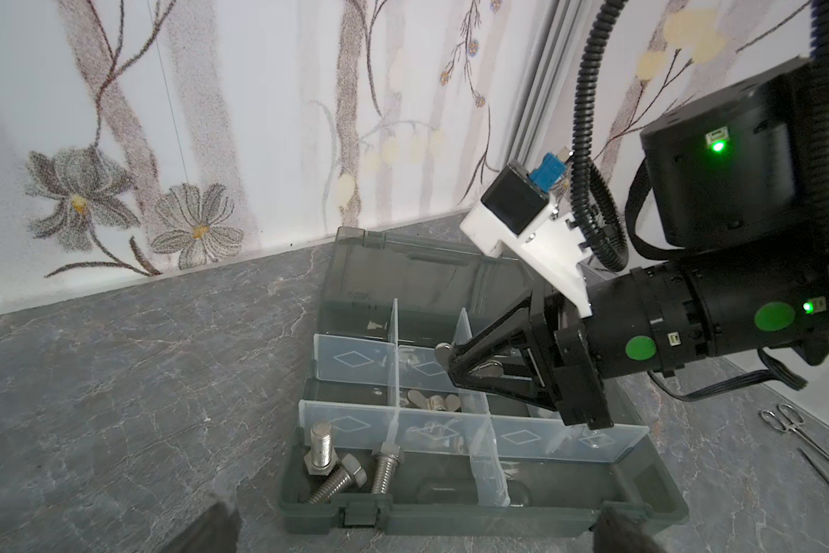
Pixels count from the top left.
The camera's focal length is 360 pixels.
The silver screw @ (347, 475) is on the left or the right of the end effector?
left

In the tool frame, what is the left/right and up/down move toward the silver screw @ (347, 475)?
left: 1.8in; down: 4.9in

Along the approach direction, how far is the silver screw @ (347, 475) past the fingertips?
4.7in

